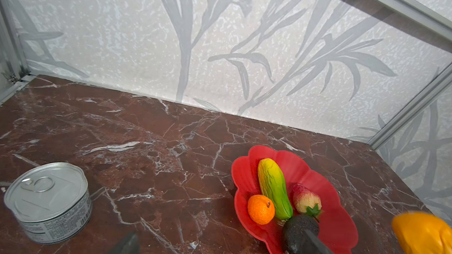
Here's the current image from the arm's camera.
Q1. If the wrist turned the camera away from the dark pebbly avocado, would it be turning left or right?
A1. Left

Q2. Fill the blank with left or right so the sentence is incorrect for the camera view: 'The gripper is not to the ___ of the dark pebbly avocado.'
A2. Left

Q3. To centre the bowl at (339, 232) in view, should the wrist camera pan right or left?
A3. Right

